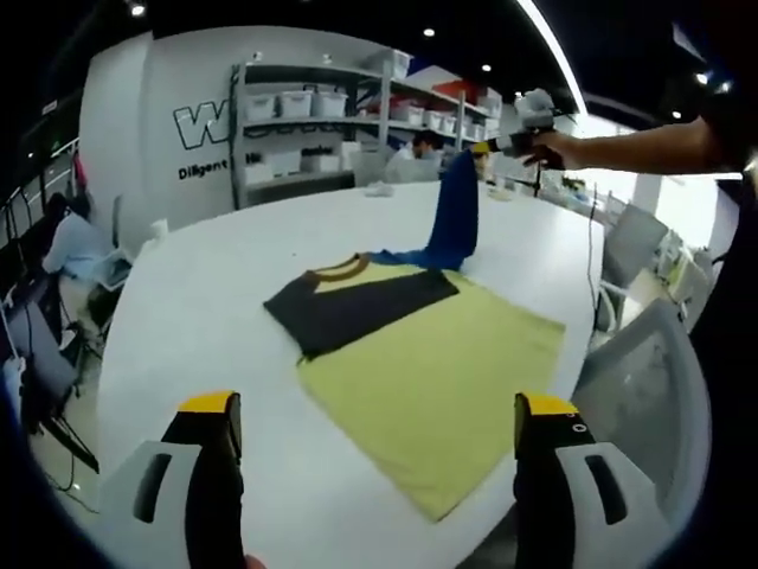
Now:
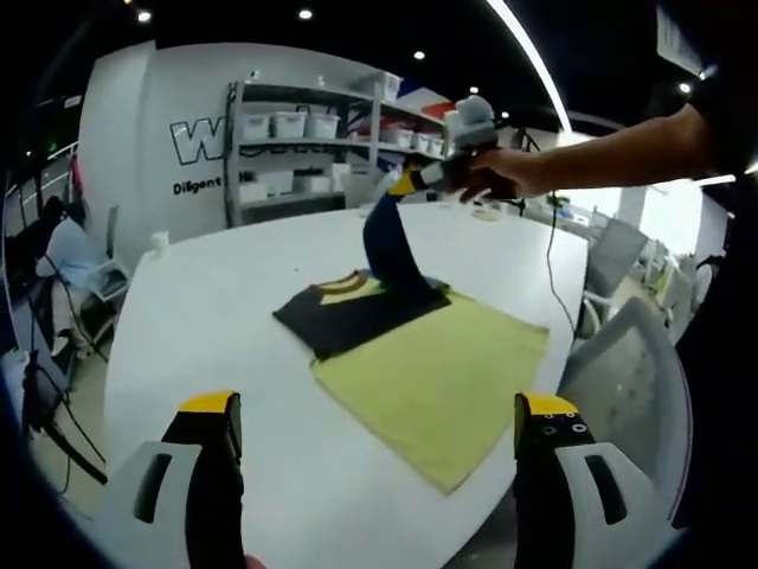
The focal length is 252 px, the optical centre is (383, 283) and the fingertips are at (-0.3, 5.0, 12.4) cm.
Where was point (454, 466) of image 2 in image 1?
[445, 492]
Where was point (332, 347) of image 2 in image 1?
[322, 344]
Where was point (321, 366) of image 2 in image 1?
[308, 366]
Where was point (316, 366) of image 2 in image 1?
[303, 366]
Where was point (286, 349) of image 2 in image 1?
[273, 345]
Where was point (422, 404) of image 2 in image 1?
[416, 414]
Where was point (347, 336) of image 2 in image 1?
[340, 330]
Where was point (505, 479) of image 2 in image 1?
[500, 506]
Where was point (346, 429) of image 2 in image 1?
[331, 438]
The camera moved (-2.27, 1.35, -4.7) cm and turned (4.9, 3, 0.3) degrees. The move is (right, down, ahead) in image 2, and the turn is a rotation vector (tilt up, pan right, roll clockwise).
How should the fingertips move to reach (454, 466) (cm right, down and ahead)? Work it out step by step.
In image 1: (445, 492)
Lens distortion: too large to triangulate
Depth ≈ 20.2 cm
Right of the camera ≈ 7.3 cm
Down from the camera ≈ 18.8 cm
From the fingertips = (right, down, depth) − fingertips = (7.3, 18.8, 20.2) − (-0.3, 5.0, 12.4) = (7.6, 13.8, 7.8) cm
Is that point where the fingertips would close? no
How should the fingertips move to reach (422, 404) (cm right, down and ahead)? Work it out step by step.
In image 1: (416, 414)
Lens distortion: small
With the camera's turn undone = (416, 414) rotated by (-4.9, -3, -0.3) degrees = (405, 442)
Parallax in y = 442 − 404 = 38 px
Pixels from centre = 442 − 283 = 159 px
Depth = (focal length × move down − pixels from centre × move ahead) ÷ parallax = (252 × 1.35 − 159 × (-4.7)) ÷ 38 = (340.2 − (-747.3)) ÷ 38 = 1087.5 ÷ 38 = 28.6 cm
Right of the camera ≈ 4.8 cm
Down from the camera ≈ 15.0 cm
From the fingertips = (right, down, depth) − fingertips = (4.8, 15.0, 28.6) − (-0.3, 5.0, 12.4) = (5.1, 10.0, 16.2) cm
Is that point where the fingertips would close? no
